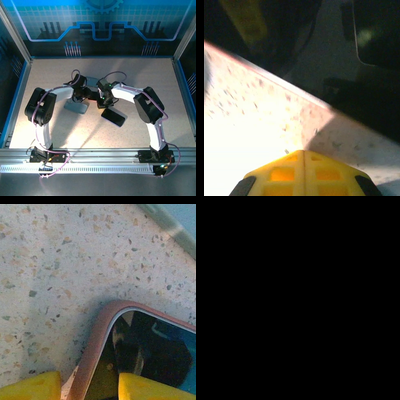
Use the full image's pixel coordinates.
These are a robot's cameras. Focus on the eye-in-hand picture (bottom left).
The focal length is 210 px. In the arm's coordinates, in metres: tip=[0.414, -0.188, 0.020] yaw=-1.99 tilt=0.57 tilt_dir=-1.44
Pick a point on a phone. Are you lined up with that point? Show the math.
Phone: at (172, 363)
Spot straight below the gripper: (89, 383)
Offset right in the image ≈ 0.050 m
Offset up in the image ≈ -0.001 m
Image right, in the arm's axes = (cos(yaw), sin(yaw)) = (cos(-1.99), sin(-1.99)) = (-0.407, -0.913)
Image up, in the arm's axes = (-sin(yaw), cos(yaw)) = (0.913, -0.407)
Move = offset right · image right + offset up · image up = 0.050 · (-0.407, -0.913) + (-0.001) · (0.913, -0.407) = (-0.021, -0.045) m
New position = tip + move = (0.414, -0.188) + (-0.021, -0.045) = (0.393, -0.233) m
Distance to move = √((-0.021)² + (-0.045)²) = 0.050 m
Lined up (within 0.02 m)? 0.050 ≥ 0.02, so no
